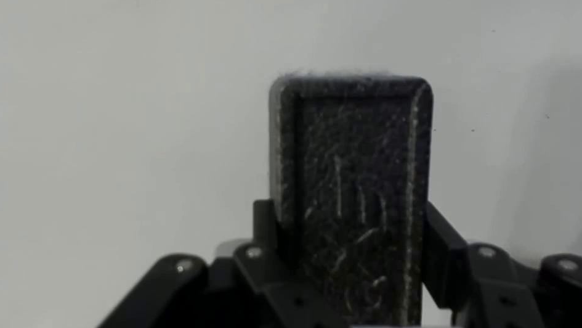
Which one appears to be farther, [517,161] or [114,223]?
[517,161]

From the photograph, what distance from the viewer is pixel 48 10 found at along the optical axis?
235 millimetres

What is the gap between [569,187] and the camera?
315 millimetres

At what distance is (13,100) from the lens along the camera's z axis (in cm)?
23.4

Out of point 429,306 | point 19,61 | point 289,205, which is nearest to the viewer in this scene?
point 289,205

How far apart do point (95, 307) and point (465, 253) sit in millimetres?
208

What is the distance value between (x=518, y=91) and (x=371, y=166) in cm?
20.5

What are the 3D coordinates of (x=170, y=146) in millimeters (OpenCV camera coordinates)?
(-69, -10, 254)

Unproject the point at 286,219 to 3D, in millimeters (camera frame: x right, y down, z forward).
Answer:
(-2, 18, 143)

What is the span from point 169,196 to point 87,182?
46 mm

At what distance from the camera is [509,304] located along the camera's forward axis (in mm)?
98

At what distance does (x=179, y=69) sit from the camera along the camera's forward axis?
25.3 cm

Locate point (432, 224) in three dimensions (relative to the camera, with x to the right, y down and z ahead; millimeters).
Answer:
(45, 19, 148)

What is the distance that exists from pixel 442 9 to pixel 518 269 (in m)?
0.21

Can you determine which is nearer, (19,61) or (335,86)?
(335,86)

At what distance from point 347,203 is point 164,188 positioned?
0.464ft

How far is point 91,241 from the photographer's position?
0.809 feet

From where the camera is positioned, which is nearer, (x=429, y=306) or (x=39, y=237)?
(x=39, y=237)

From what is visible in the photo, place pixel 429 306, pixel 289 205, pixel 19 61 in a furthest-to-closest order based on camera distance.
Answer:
1. pixel 429 306
2. pixel 19 61
3. pixel 289 205

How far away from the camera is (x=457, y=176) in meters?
0.30

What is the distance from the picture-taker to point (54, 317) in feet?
0.80

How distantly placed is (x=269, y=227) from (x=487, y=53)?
0.22 meters

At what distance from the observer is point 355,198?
5.75 inches
